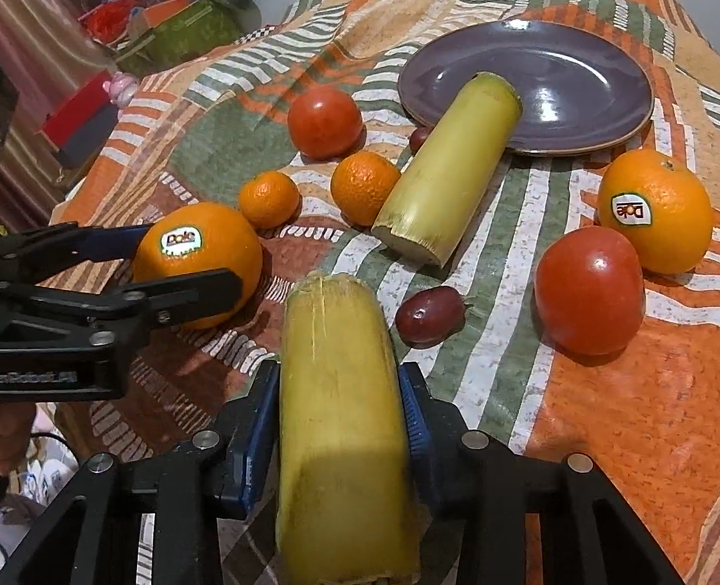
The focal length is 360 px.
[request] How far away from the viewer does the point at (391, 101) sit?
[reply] Estimated at 23.6 centimeters.
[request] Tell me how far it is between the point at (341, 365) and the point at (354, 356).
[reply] ~0.5 centimeters
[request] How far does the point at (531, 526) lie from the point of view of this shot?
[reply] 8.3 centimeters or so.
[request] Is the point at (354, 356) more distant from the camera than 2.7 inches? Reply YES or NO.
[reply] YES
